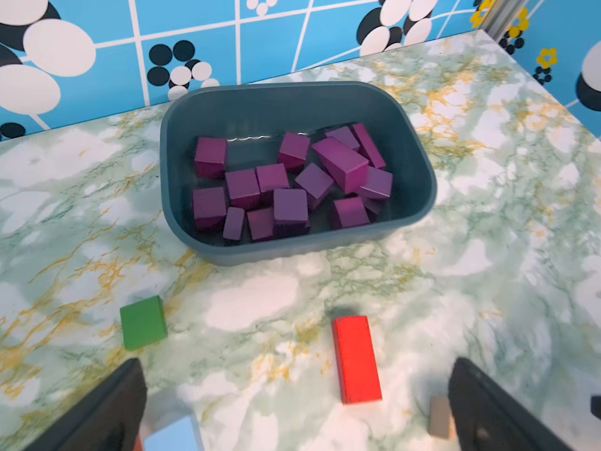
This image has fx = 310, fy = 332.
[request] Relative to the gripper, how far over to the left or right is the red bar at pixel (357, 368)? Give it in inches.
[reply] 2.1 to the right
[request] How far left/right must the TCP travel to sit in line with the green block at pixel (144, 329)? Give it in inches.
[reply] 4.5 to the left
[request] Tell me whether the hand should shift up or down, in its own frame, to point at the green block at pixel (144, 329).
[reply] down
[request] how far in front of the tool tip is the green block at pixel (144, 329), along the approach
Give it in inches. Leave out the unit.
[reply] 4.4
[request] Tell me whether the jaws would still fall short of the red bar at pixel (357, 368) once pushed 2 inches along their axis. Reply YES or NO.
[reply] YES
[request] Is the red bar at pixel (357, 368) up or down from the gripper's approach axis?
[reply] down
